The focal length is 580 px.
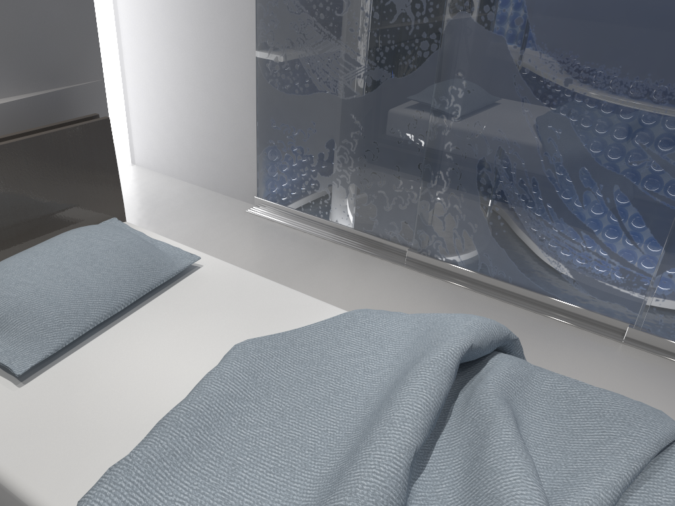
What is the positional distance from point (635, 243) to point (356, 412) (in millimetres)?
1573

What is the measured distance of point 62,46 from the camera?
2.17 m

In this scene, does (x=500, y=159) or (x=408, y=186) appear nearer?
(x=500, y=159)

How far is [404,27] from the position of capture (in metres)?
2.58

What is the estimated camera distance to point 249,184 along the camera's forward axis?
3482mm

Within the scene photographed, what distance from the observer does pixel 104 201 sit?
7.39 feet

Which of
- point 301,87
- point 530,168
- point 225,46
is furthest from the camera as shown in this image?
point 225,46

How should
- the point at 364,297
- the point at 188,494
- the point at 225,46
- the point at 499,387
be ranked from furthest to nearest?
the point at 225,46
the point at 364,297
the point at 499,387
the point at 188,494

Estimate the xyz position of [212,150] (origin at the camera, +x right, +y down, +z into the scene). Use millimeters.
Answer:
(-756, -621, 3539)

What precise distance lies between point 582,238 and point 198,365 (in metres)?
1.72

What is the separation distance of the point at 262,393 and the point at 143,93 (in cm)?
279

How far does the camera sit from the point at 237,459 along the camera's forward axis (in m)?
1.28

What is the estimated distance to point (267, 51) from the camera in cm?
302

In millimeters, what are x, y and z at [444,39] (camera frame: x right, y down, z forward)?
(455, -908, 2480)

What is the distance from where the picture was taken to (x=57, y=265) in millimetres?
1709

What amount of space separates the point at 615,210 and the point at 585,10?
0.78 metres

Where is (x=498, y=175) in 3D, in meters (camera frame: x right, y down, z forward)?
(0.71, -0.34, 2.59)

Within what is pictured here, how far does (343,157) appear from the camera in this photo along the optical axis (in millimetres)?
3021

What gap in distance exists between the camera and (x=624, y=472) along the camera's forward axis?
1226mm

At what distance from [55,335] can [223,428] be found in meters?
0.58

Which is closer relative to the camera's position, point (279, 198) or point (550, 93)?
point (550, 93)

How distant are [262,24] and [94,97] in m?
1.02

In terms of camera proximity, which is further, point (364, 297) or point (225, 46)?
point (225, 46)
